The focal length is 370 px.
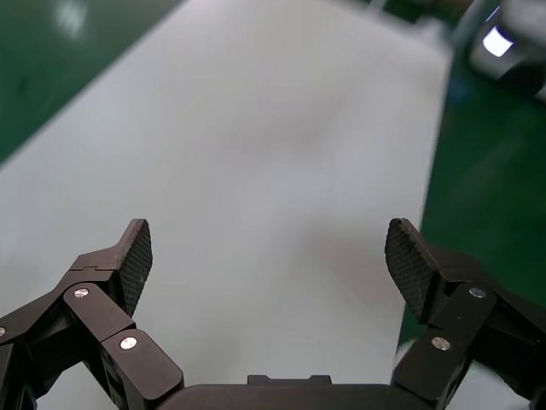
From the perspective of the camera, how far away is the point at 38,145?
504 millimetres

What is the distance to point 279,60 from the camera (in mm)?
696

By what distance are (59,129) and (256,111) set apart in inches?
12.48

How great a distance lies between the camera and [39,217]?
1.508ft

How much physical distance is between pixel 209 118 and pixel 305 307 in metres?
0.341

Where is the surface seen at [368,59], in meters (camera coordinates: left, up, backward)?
(-0.182, 0.280, -0.734)

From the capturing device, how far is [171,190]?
54.4 cm

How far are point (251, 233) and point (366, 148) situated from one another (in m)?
0.266

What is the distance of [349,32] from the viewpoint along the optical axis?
752 millimetres

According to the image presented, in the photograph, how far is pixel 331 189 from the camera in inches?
25.07

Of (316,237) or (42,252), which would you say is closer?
(42,252)

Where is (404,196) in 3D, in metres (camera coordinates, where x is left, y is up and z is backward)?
(-0.220, 0.015, -0.647)

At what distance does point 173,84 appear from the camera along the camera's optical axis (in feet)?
2.072

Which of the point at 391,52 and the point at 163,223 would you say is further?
the point at 391,52

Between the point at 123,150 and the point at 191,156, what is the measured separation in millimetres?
104

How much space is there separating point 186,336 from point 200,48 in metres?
0.510

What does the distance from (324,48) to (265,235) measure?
39.9 centimetres

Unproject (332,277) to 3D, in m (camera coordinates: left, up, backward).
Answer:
(-0.087, -0.108, -0.563)

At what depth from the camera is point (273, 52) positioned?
0.701m

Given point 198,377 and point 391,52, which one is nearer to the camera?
point 198,377

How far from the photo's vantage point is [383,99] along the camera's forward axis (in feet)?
2.306
